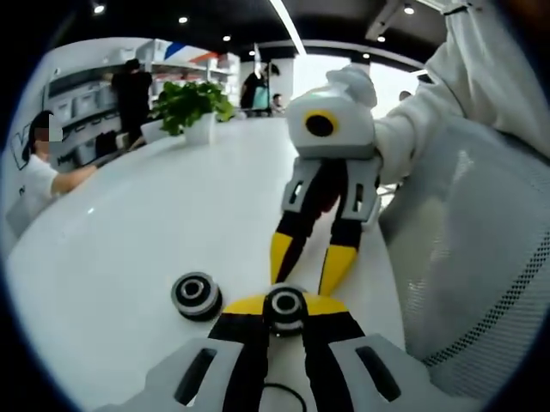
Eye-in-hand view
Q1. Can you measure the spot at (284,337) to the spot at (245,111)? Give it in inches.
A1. 79.1 in

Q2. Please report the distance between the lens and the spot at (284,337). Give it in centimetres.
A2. 11.2 cm

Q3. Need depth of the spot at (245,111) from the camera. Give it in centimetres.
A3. 171.4 cm

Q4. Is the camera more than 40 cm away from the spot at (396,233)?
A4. No

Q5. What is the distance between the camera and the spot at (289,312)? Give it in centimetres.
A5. 11.1 cm

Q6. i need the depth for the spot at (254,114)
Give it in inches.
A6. 70.3 in

